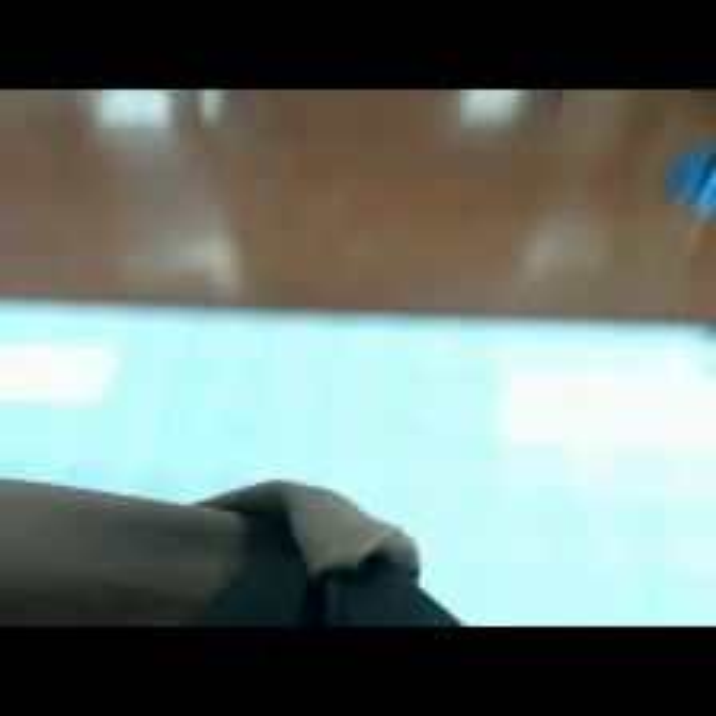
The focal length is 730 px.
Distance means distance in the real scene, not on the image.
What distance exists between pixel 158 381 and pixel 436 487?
0.319 m

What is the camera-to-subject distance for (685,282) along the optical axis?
0.771 m

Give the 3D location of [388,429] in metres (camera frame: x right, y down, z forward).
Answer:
(0.077, 0.032, 0.732)

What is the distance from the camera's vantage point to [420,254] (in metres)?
0.794

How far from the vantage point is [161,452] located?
0.743 meters

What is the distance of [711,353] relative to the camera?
0.743 metres

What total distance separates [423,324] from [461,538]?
252mm

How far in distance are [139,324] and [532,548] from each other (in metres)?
0.490

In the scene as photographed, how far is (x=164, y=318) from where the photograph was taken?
0.844 meters

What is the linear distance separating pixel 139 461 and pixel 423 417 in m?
0.291

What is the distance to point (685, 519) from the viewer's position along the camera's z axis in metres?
0.649

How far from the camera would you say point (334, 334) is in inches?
31.82

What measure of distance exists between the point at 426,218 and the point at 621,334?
237mm

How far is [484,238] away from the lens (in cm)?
78.1

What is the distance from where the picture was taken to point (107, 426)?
2.517ft

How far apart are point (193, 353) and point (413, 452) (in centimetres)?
27.1

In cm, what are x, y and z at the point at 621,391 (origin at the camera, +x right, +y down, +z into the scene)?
(30.9, -0.6, 72.9)

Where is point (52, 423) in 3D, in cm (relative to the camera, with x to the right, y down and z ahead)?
(-27.4, 2.7, 77.7)
